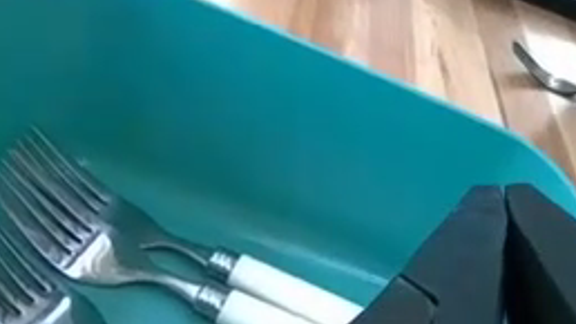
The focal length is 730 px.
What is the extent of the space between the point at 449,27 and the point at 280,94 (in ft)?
0.91

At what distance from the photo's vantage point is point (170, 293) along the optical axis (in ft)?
0.88

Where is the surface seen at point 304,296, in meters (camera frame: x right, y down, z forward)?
(0.007, 0.048, 0.270)

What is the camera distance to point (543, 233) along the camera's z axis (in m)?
0.08

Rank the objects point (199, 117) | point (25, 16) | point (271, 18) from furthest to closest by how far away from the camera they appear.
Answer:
point (271, 18) → point (199, 117) → point (25, 16)

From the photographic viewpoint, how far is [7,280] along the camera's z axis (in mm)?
254

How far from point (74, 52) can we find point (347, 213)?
11.4 cm

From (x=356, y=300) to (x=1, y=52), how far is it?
15.0cm

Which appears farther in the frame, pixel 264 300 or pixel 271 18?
pixel 271 18

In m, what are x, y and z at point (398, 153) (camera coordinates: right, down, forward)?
(0.042, -0.003, 0.272)

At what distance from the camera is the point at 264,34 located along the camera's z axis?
264 millimetres

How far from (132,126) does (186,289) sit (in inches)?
2.60

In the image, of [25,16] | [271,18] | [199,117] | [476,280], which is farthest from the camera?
[271,18]

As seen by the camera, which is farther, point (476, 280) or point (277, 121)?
point (277, 121)

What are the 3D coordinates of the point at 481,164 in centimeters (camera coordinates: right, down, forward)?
(7.2, 0.1, 26.4)

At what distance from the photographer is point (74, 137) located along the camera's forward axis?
11.35 inches

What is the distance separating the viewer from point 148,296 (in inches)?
10.43

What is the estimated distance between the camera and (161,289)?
0.877ft

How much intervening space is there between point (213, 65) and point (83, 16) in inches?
1.81

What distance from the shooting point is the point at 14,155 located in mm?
275

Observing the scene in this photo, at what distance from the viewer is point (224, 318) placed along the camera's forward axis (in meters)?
0.26

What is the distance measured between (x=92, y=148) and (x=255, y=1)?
0.19 metres

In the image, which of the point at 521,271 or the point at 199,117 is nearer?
the point at 521,271
